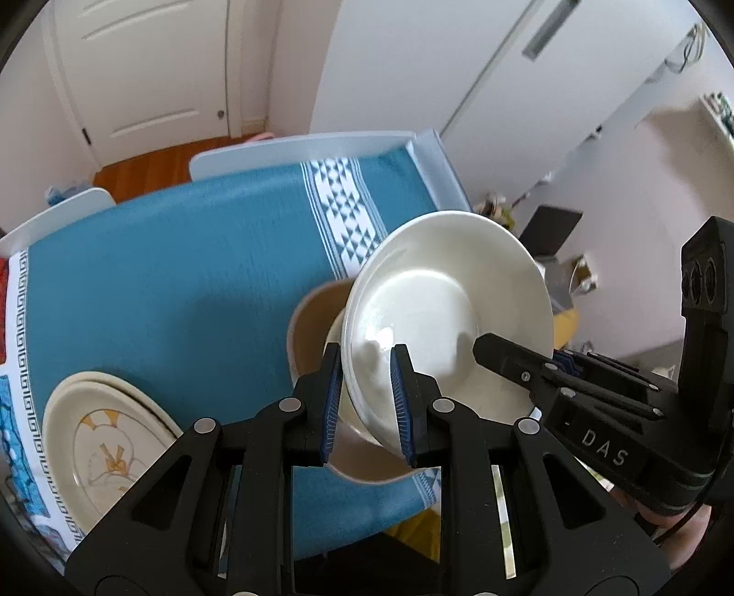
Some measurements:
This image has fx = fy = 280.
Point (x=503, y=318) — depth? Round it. Around 0.15 m
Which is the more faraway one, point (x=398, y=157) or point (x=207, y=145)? Point (x=207, y=145)
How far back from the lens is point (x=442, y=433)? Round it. Around 0.07 m
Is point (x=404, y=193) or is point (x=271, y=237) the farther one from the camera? Point (x=404, y=193)
